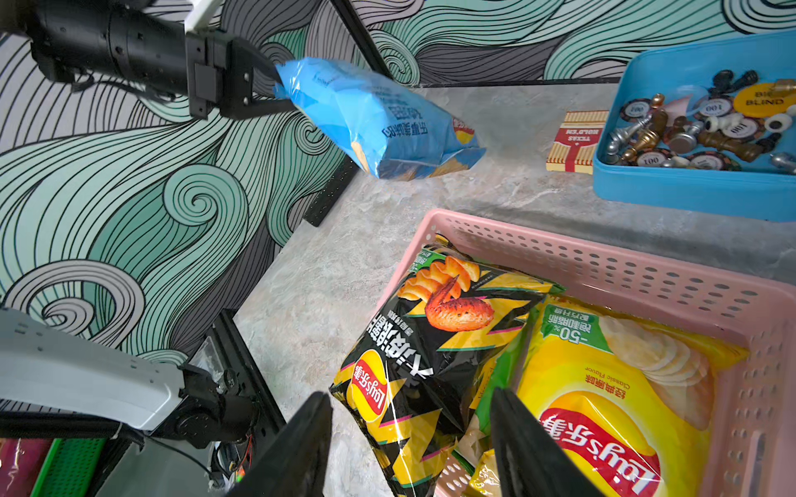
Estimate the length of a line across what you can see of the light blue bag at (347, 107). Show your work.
Physical span ≈ 20.7 cm
Edge pixels: (276, 66), (456, 170)
Span in pixels = √((456 - 276)² + (170 - 66)²) = 208 px
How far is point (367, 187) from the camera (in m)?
0.622
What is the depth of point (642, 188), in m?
0.318
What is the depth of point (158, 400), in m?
0.357
